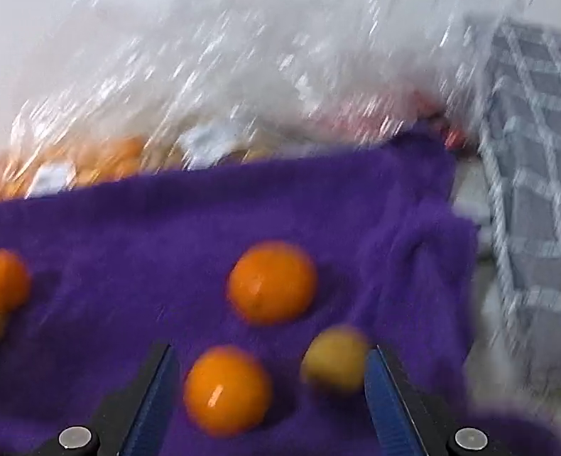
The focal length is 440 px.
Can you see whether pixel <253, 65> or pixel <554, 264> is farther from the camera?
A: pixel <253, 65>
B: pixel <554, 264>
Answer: A
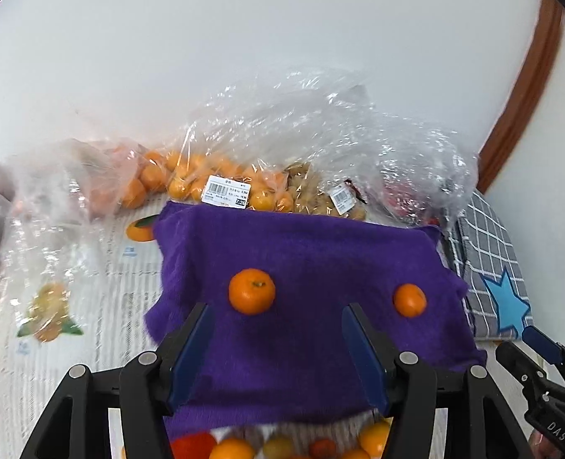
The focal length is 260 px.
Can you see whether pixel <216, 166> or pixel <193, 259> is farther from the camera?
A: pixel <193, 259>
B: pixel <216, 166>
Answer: B
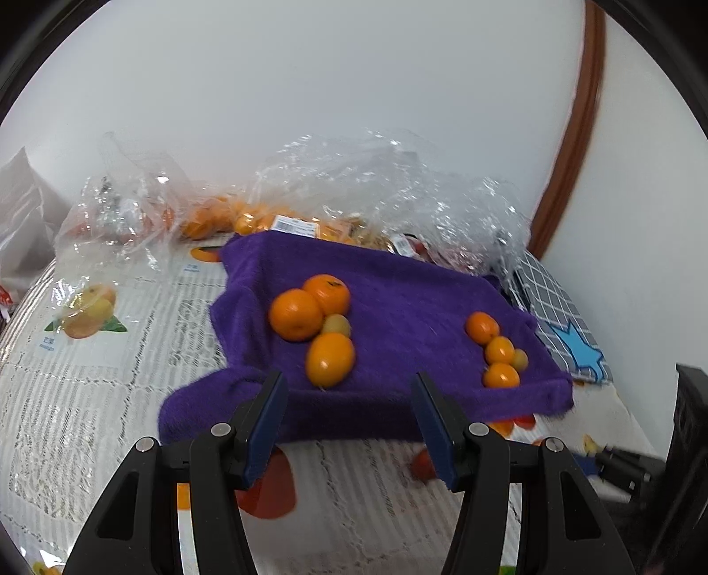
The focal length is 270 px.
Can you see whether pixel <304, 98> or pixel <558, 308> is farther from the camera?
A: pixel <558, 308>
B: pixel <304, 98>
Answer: A
